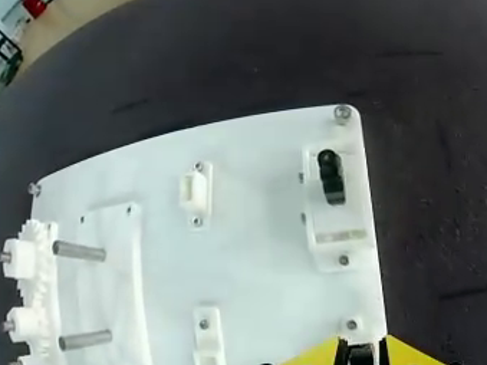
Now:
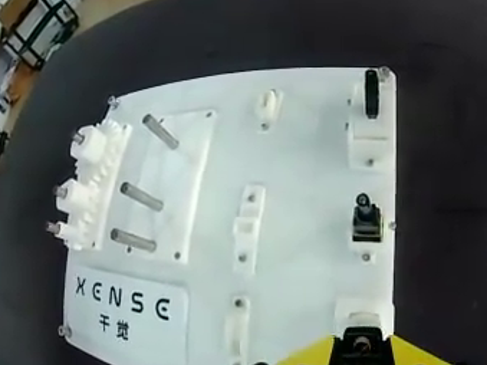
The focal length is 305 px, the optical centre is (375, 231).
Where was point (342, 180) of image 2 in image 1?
[312, 286]
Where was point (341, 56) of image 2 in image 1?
[281, 90]
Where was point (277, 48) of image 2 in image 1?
[199, 90]
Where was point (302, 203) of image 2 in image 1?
[267, 323]
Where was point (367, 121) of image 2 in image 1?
[330, 210]
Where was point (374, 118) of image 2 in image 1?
[339, 204]
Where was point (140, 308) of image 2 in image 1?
out of view
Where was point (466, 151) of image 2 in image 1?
[463, 208]
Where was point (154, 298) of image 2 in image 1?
out of view
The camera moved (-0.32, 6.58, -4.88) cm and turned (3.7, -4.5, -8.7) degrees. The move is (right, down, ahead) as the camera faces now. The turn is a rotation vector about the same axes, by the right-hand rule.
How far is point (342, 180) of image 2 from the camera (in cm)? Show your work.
Same point in image 1: (312, 286)
Lens distortion: small
With the camera's turn undone = (312, 286) rotated by (-3.7, 4.5, 8.7) degrees = (327, 297)
Disparity in y = 297 - 180 = 117 px
Pixels from centre = 297 - 231 = 66 px
Depth = (focal length * move down - pixels from centre * move ahead) / disparity = (305 * 6.58 - 66 * (-4.88)) / 117 = (2006.9 - (-322.08)) / 117 = 2328.98 / 117 = 19.9 cm
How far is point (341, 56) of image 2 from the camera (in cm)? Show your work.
Same point in image 1: (281, 90)
Lens distortion: too large to triangulate
Estimated depth: about 23.2 cm
